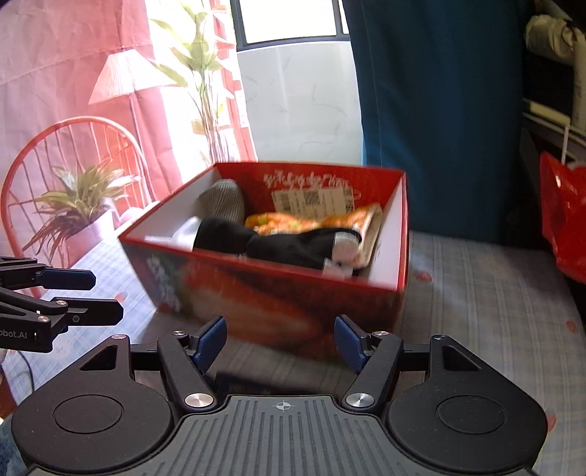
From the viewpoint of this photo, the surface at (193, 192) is 39.6 centimetres away.
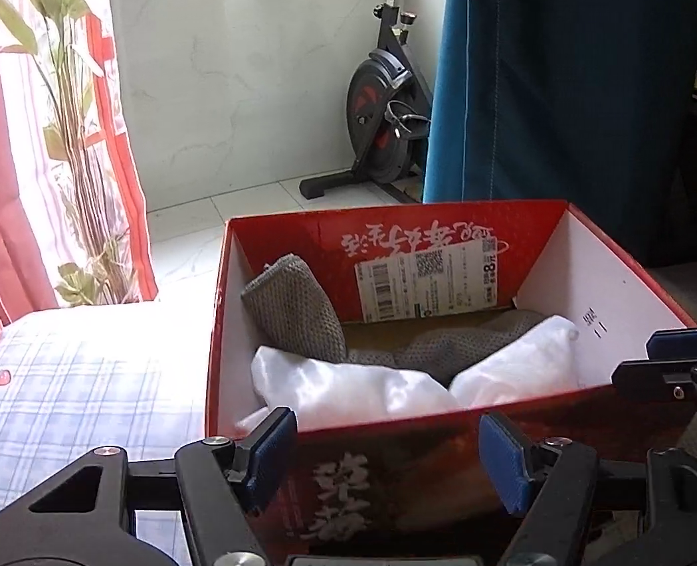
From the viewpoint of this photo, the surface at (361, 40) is 193.3 centimetres away.
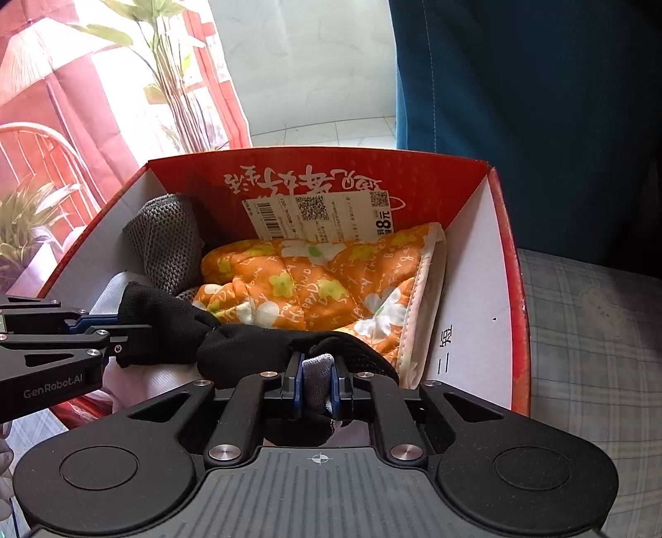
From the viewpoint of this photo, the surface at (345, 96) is 157.6 centimetres away.
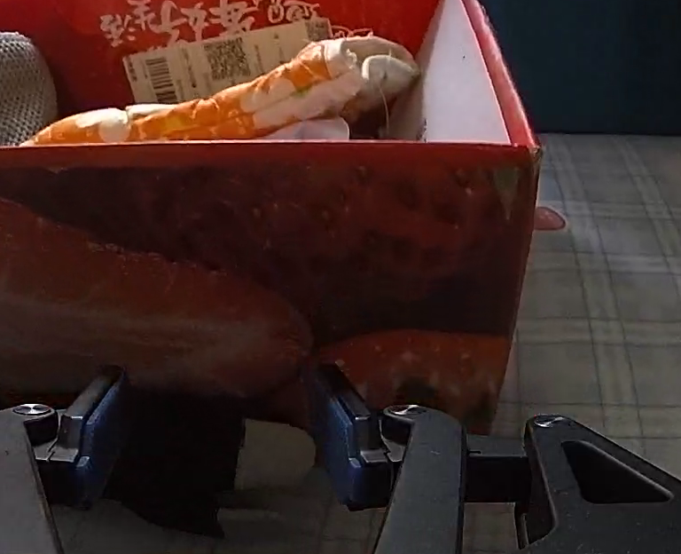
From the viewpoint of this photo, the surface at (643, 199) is 37.0 centimetres away.
